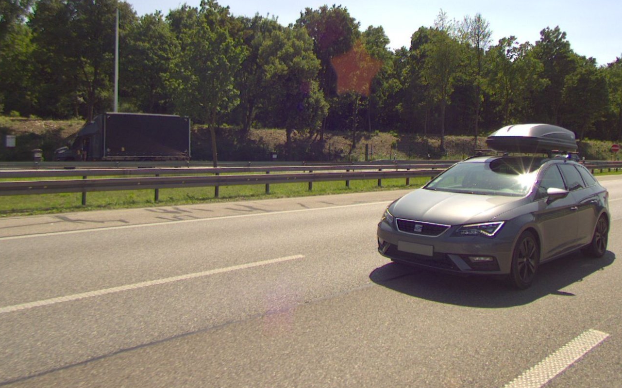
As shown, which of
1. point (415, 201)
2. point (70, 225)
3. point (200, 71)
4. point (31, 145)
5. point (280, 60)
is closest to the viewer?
point (415, 201)

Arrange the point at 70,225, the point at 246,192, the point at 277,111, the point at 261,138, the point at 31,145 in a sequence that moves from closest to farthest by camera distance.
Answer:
the point at 70,225 → the point at 246,192 → the point at 31,145 → the point at 277,111 → the point at 261,138

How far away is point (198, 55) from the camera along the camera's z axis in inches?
890

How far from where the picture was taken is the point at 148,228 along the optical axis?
8.94 metres

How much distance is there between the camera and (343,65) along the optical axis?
58.7 m

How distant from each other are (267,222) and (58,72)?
1911 inches

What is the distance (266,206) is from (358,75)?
4454cm

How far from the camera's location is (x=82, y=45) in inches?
1619

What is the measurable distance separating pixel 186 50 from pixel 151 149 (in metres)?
12.4

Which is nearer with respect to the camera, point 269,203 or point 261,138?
point 269,203

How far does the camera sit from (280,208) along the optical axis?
12.3 meters

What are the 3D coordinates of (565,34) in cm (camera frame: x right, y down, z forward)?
(4155, -2528, 7966)

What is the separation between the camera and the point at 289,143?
158 feet

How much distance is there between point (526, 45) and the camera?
206 feet

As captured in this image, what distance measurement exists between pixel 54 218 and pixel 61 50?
1497 inches

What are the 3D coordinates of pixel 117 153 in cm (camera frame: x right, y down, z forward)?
(-1329, -265, 3221)

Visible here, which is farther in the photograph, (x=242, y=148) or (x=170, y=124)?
(x=242, y=148)

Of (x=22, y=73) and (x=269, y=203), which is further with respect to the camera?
(x=22, y=73)

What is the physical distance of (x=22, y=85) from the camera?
55.8m

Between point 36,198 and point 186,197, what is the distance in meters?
4.37

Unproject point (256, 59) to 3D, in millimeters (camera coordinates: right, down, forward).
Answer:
(-6102, -14445, 52658)

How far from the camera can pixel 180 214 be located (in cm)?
1095

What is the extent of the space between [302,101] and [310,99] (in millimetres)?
795
